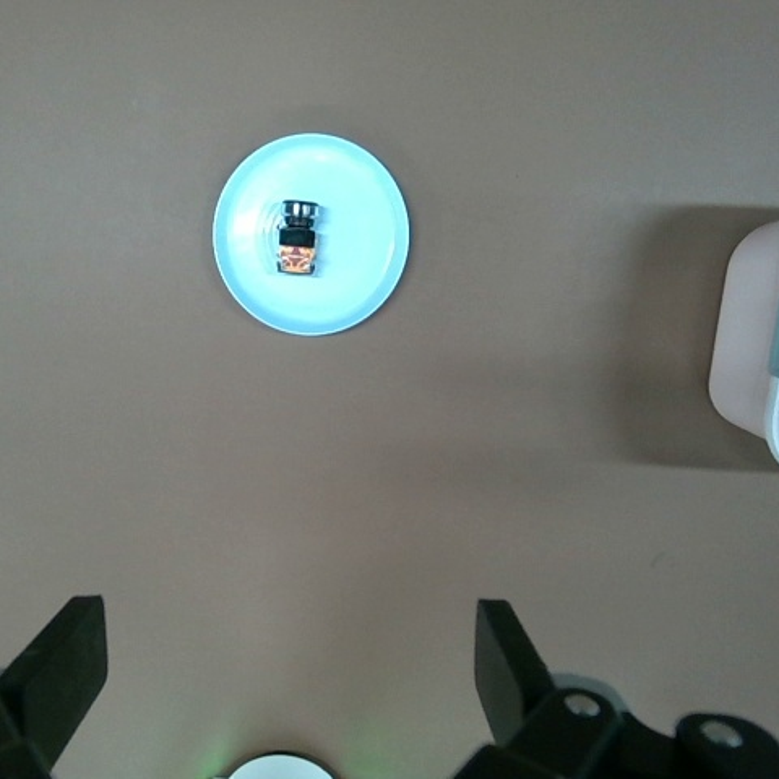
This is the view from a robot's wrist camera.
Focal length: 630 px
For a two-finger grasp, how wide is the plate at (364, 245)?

18.7 centimeters

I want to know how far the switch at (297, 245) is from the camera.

58.0 centimeters

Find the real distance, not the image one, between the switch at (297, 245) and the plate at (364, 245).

6.8 centimeters

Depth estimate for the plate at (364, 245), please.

60.6 centimeters

